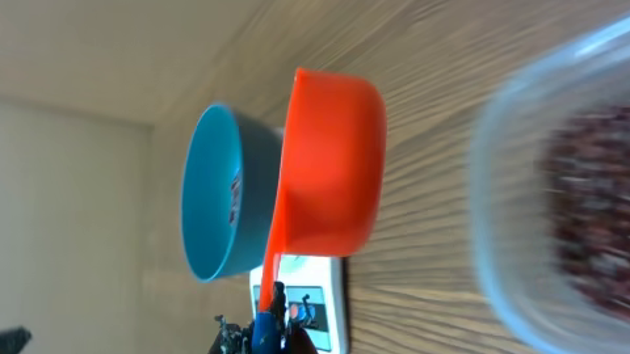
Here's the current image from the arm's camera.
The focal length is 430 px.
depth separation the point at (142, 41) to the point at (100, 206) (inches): 13
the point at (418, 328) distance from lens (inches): 12
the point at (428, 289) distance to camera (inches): 12
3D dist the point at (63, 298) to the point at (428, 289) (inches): 38
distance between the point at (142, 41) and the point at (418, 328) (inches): 25
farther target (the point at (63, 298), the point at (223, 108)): point at (63, 298)
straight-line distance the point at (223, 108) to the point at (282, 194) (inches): 11
